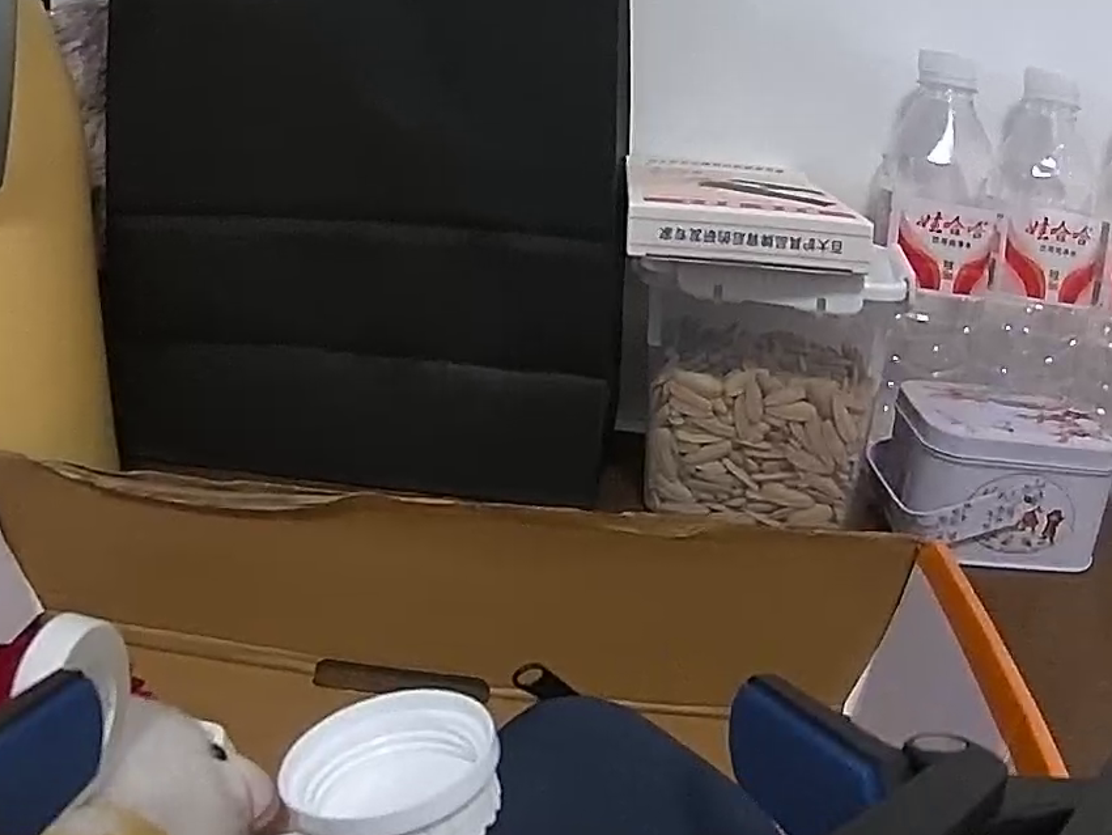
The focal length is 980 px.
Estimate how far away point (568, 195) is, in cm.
39.5
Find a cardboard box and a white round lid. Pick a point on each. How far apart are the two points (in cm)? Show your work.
Cardboard box: pixel (260, 607), depth ≈ 31.6 cm
White round lid: pixel (391, 785), depth ≈ 16.4 cm
Offset in the image plane ≈ 4.8 cm
Depth offset = 31.6 − 16.4 = 15.2 cm
Straight-line distance = √(offset in the image plane² + depth offset²) = √(4.8² + 15.2²) = 15.9 cm
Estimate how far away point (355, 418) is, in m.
0.46
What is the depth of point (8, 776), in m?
0.10
